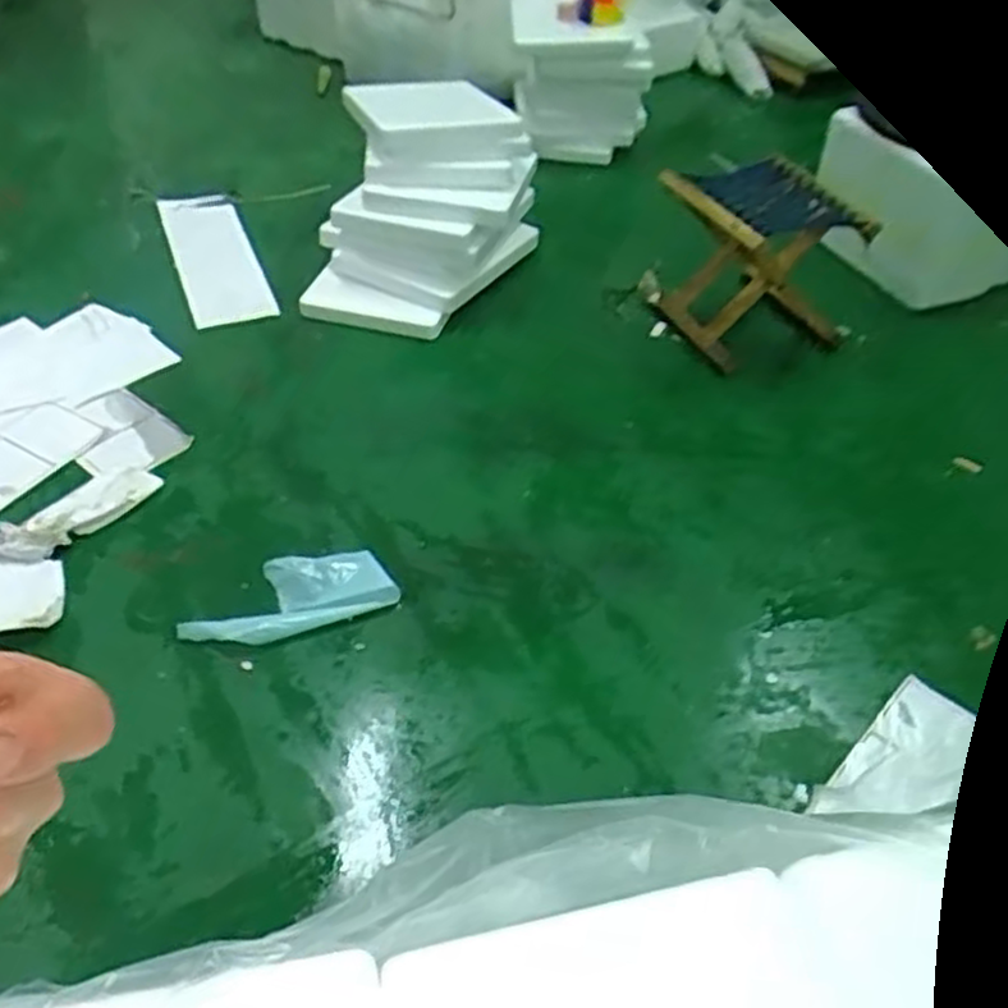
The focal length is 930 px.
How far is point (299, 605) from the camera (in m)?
1.141
